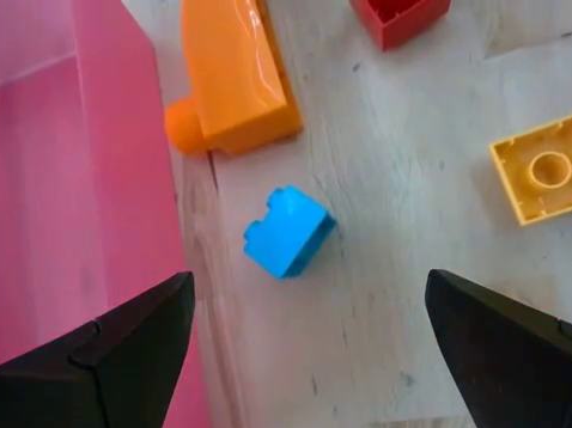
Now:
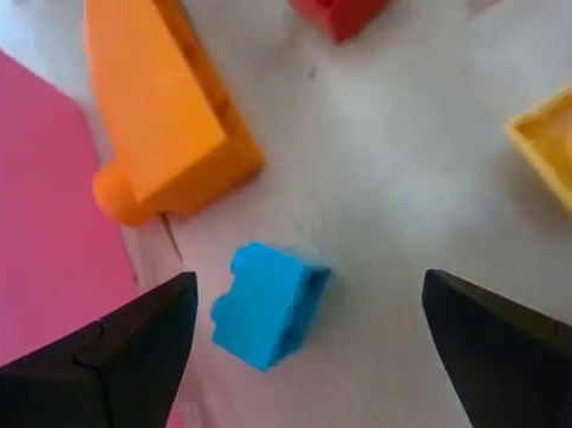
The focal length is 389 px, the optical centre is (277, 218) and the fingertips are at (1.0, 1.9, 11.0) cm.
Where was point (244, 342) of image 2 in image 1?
[268, 257]
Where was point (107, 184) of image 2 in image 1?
[179, 117]
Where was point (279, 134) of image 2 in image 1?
[317, 108]
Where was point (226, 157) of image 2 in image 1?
[281, 119]
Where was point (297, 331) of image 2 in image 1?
[303, 260]
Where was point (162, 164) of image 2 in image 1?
[230, 112]
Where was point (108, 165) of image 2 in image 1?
[182, 102]
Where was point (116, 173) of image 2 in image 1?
[189, 111]
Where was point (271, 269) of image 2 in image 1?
[300, 209]
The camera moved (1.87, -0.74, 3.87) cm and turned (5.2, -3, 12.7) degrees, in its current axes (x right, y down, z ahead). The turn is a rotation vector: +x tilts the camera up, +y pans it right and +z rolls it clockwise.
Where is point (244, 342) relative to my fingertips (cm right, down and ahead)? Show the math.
In image 1: (268, 257)
Lens distortion: small
With the camera's turn undone = (268, 257) rotated by (-5.2, 3, -12.7) degrees = (301, 292)
Shift in x = 301 − 244 = 57 px
Pixels from centre = 301 − 277 = 24 px
Depth = (focal length × move right − pixels from centre × move ahead) ÷ shift = (389 × 1.87 − 24 × 3.87) ÷ 57 = (727.43 − 92.88) ÷ 57 = 634.55 ÷ 57 = 11.1 cm
Right of the camera = (x − centre x) × depth ÷ focal length = (244 − 277) × 11.1 ÷ 389 = -0.9 cm
Down from the camera = (y − centre y) × depth ÷ focal length = (342 − 218) × 11.1 ÷ 389 = 3.5 cm
From the fingertips = (right, down, depth) − fingertips = (-0.9, 3.5, 11.1) − (1.0, 1.9, 11.0) = (-1.9, 1.6, 0.1) cm
Between the fingers? maybe
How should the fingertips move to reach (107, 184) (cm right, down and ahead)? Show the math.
In image 1: (179, 117)
Lens distortion: small
With the camera's turn undone = (179, 117) rotated by (-5.2, 3, -12.7) degrees = (186, 176)
Shift in x = 186 − 107 = 79 px
Pixels from centre = 186 − 277 = -91 px
Depth = (focal length × move right − pixels from centre × move ahead) ÷ shift = (389 × 1.87 − (-91) × 3.87) ÷ 79 = (727.43 − (-352.17)) ÷ 79 = 1079.6 ÷ 79 = 13.7 cm
Right of the camera = (x − centre x) × depth ÷ focal length = (107 − 277) × 13.7 ÷ 389 = -6.0 cm
Down from the camera = (y − centre y) × depth ÷ focal length = (184 − 218) × 13.7 ÷ 389 = -1.2 cm
From the fingertips = (right, down, depth) − fingertips = (-6.0, -1.2, 13.7) − (1.0, 1.9, 11.0) = (-7.0, -3.1, 2.7) cm
Between the fingers? no
